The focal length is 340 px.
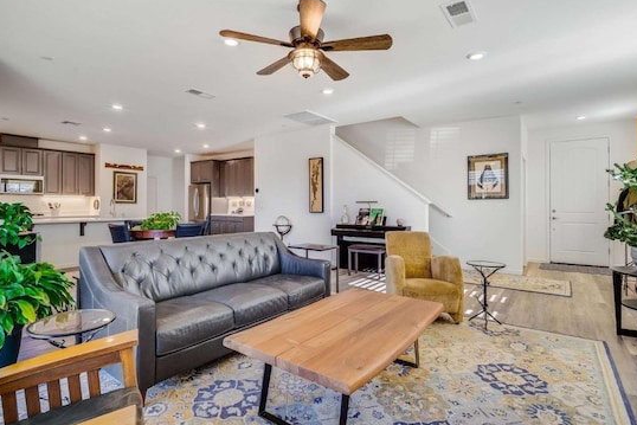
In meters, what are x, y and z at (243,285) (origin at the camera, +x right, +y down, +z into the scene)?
(-0.68, 0.67, 3.10)

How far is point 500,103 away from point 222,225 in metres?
6.87

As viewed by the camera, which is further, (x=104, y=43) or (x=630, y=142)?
(x=630, y=142)

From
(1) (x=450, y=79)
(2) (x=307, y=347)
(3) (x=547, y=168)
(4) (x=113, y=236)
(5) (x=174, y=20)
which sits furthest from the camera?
(3) (x=547, y=168)

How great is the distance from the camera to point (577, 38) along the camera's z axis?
2.94 metres

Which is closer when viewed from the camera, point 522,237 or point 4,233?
point 4,233

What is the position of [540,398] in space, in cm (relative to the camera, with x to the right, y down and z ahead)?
(137, 114, 210)

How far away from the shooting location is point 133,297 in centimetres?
209

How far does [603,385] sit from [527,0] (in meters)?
2.68

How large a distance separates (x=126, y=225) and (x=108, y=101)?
1.84 m

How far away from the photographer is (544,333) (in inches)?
123

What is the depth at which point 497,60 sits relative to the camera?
135 inches

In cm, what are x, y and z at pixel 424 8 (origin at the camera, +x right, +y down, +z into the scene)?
(80, -153, 250)

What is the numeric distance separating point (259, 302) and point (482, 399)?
166cm

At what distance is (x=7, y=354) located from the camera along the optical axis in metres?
2.18

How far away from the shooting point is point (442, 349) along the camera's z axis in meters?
2.77

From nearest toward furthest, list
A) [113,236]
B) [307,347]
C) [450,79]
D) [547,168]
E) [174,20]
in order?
1. [307,347]
2. [174,20]
3. [450,79]
4. [113,236]
5. [547,168]

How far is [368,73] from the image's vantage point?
3812mm

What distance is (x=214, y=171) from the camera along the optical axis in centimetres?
936

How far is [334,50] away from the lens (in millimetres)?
2433

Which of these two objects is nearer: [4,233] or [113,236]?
[4,233]

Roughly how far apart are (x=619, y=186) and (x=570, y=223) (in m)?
0.98

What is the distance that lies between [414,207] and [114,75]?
469 cm
